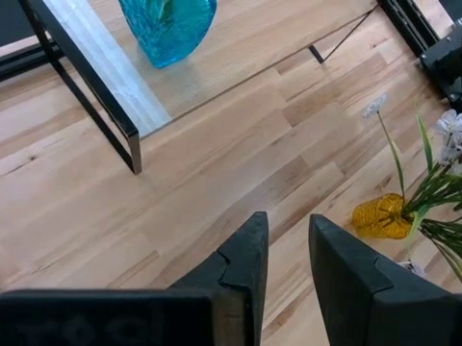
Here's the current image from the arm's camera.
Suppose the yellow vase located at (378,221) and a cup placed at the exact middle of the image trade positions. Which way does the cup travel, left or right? right
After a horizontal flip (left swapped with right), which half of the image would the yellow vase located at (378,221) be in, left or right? left
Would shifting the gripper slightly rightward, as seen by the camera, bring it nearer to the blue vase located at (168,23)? no
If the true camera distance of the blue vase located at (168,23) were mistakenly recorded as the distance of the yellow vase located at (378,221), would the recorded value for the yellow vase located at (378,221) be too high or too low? too low
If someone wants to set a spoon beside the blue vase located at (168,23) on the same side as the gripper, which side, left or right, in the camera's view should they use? right
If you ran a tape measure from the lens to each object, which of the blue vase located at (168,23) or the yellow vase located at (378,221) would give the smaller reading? the blue vase
